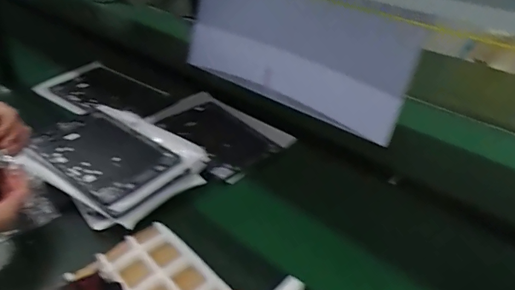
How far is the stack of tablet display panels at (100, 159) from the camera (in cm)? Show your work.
Edge pixels: (16, 157), (207, 160)
Physical size ≈ 35.4 cm
Size in the image = sqrt((207 - 16)^2 + (160 - 157)^2) = 191 px
Focal length ≈ 440 px
Depth = focal length * physical size / size in the image = 440 * 35.4 / 191 = 81.5 cm
